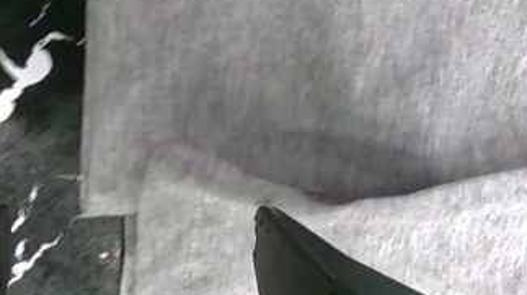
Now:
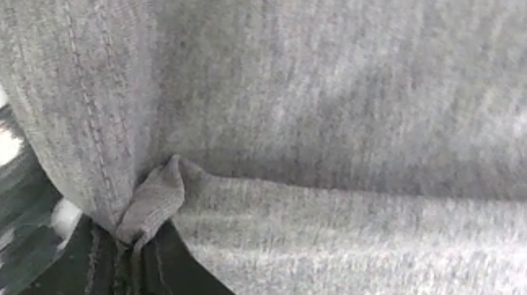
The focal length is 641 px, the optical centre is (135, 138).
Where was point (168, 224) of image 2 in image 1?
moved
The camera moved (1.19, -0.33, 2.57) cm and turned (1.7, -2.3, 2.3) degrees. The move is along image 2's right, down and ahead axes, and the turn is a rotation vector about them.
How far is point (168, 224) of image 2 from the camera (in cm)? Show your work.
Match in image 1: it moved, so can't triangulate
Estimated depth ≈ 13.1 cm
